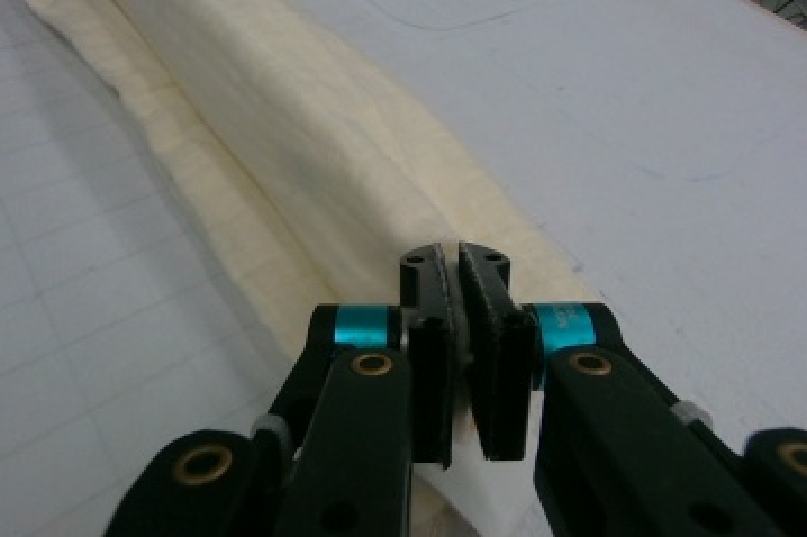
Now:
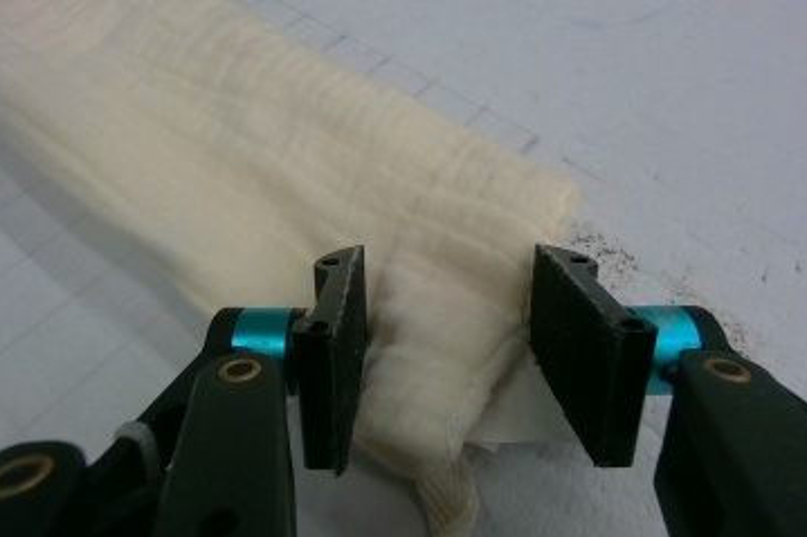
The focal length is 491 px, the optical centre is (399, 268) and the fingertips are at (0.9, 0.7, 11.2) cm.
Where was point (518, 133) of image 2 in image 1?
[567, 257]
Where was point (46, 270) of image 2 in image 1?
[144, 271]
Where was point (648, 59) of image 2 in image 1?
[695, 218]
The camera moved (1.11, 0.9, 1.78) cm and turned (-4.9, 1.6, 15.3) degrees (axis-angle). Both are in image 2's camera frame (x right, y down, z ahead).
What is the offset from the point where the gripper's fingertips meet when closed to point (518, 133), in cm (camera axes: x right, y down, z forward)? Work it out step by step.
In image 1: (567, 257)
Lens distortion: small
With the camera's turn undone = (567, 257) rotated by (4.9, -1.6, -15.3) degrees = (539, 173)
Disparity in y = 173 - 133 = 40 px
Pixels from centre = 173 - 268 = -95 px
Depth = (focal length * move down - pixels from centre * move ahead) / disparity = (491 * 0.9 - (-95) * 1.78) / 40 = (441.9 - (-169.1)) / 40 = 611 / 40 = 15.3 cm
Right of the camera = (x - centre x) * depth / focal length = (518 - 399) * 15.3 / 491 = 3.7 cm
Down from the camera = (y - centre y) * depth / focal length = (133 - 268) * 15.3 / 491 = -4.2 cm
Offset = (right, down, depth) - fingertips = (3.7, -4.2, 15.3) - (0.9, 0.7, 11.2) = (2.8, -4.9, 4.1) cm
If I closed now, would that point be between the fingertips? no
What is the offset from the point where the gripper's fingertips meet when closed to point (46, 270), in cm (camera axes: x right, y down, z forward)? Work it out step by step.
In image 1: (144, 271)
Lens distortion: small
With the camera's turn undone = (144, 271) rotated by (4.9, -1.6, -15.3) degrees = (132, 299)
Disparity in x = 132 - 46 = 86 px
Pixels from centre = 132 - 399 = -267 px
Depth = (focal length * move right - pixels from centre * move ahead) / disparity = (491 * 1.11 - (-267) * 1.78) / 86 = (545.01 - (-475.26)) / 86 = 1020.27 / 86 = 11.9 cm
Right of the camera ~ -8.7 cm
Down from the camera ~ 0.0 cm
Offset = (right, down, depth) - fingertips = (-8.7, 0.0, 11.9) - (0.9, 0.7, 11.2) = (-9.6, -0.7, 0.7) cm
If I closed now, would that point be between the fingertips? no
